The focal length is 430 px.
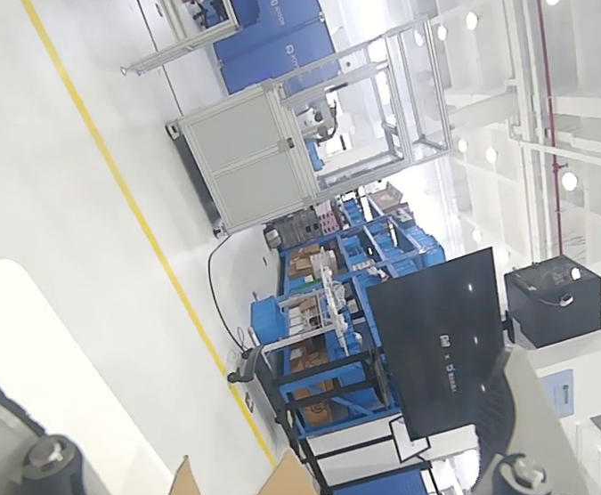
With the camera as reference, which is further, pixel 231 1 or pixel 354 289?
pixel 354 289

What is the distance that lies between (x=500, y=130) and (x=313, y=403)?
4692 mm

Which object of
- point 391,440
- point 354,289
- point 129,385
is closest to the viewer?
point 129,385

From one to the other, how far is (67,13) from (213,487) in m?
2.592

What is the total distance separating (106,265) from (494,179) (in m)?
5.738

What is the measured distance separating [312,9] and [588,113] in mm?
3657

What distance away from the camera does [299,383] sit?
3290 millimetres

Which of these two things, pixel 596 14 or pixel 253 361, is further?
pixel 596 14

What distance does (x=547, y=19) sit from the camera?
533.4cm

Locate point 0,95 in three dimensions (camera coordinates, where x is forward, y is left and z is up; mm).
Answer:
(1611, 1087, 552)

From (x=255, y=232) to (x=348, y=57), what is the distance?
211.3 centimetres

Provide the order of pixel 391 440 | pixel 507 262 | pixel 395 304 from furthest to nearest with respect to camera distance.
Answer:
pixel 507 262
pixel 391 440
pixel 395 304

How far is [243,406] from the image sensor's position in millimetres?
2748

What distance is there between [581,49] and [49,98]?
213.12 inches

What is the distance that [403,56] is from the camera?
3729 mm

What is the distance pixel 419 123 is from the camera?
3.868 m

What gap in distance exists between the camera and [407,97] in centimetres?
383.4

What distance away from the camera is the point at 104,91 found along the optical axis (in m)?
2.537

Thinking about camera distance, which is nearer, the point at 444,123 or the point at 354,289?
the point at 444,123

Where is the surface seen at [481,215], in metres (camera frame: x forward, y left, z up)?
(6.494, -2.667, 0.461)

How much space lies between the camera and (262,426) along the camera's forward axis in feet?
9.713

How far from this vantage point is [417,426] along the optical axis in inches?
118.81

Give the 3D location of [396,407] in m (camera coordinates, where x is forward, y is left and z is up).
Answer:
(3.277, -0.780, -1.270)
